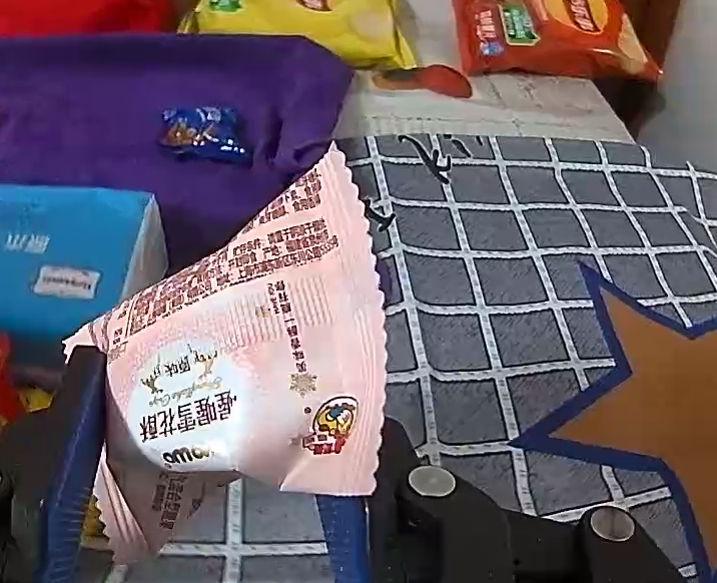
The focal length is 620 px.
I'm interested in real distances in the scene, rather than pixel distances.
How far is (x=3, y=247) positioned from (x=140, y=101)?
8.37 inches

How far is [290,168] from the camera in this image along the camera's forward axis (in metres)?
0.33

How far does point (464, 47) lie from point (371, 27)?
89 millimetres

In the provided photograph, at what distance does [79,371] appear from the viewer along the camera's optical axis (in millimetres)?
100

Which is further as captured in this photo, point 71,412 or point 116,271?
point 116,271

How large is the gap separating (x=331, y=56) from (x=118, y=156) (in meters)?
0.17

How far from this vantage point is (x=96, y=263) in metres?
0.24

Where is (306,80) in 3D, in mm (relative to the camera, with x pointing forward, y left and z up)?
(407, 32, 144)

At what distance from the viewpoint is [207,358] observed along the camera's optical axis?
92 mm

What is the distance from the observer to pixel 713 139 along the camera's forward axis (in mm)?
500

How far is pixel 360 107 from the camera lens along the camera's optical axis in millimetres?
436

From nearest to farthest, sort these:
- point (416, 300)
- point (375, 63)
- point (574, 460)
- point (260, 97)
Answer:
point (574, 460) < point (416, 300) < point (260, 97) < point (375, 63)

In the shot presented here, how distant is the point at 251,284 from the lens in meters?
0.09

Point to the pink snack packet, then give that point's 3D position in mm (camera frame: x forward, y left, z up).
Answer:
(253,338), at (90, 15, -7)

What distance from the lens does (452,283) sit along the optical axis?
327 millimetres

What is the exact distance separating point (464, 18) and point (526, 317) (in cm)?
31.3

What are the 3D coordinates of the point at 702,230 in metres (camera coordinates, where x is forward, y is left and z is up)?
(0.388, -0.247, 0.032)

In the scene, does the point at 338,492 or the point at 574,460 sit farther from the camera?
the point at 574,460
